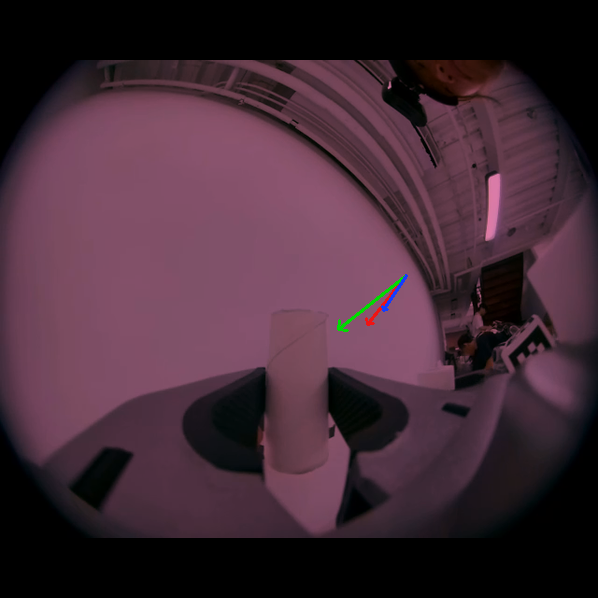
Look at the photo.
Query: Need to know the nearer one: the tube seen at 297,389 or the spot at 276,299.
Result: Comparing the tube seen at 297,389 and the spot at 276,299, the smaller distance from the camera belongs to the tube seen at 297,389.
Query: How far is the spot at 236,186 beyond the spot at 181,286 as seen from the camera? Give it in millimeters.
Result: The spot at 236,186 is more remote from the camera than the spot at 181,286 by 102 mm.
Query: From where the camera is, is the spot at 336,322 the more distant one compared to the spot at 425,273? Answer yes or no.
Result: No.
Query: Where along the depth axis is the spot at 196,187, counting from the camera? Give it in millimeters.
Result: In camera coordinates, the spot at 196,187 has a depth of 226 mm.
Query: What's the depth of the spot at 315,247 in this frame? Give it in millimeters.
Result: The camera depth at the spot at 315,247 is 392 mm.
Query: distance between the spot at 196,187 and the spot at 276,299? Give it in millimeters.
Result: A string stretched from the spot at 196,187 to the spot at 276,299 would measure 319 mm.
